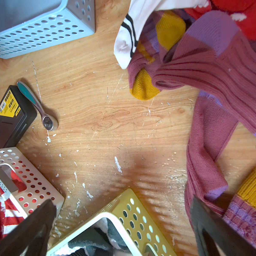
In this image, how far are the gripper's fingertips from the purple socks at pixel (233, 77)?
Around 16.2 centimeters
